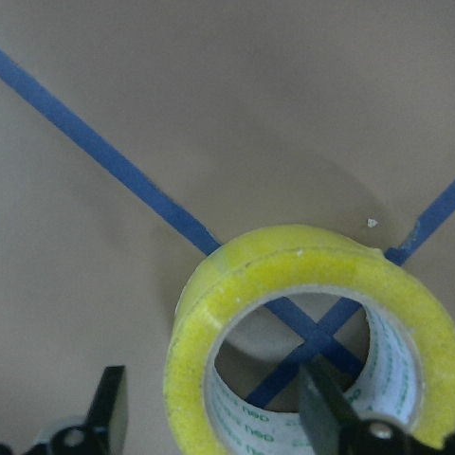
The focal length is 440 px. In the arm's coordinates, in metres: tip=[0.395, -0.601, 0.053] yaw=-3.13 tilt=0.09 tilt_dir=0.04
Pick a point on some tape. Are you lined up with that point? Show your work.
Tape: at (411, 381)
Going straight down, the gripper lands at: (212, 382)
Gap right in the picture: about 0.076 m
Gap up in the picture: about -0.003 m
Picture right, in the arm's axes = (cos(yaw), sin(yaw)) = (cos(-3.13), sin(-3.13)) = (-1.000, -0.012)
Picture up, in the arm's axes = (-sin(yaw), cos(yaw)) = (0.012, -1.000)
Move = gap right * picture right + gap up * picture up = 0.076 * (-1.000, -0.012) + (-0.003) * (0.012, -1.000) = (-0.076, 0.002) m
New position = tip + move = (0.395, -0.601) + (-0.076, 0.002) = (0.319, -0.599) m
Distance to move = sqrt((-0.076)^2 + 0.002^2) = 0.076 m
Lined up (within 0.02 m)? 0.076 >= 0.02, so no
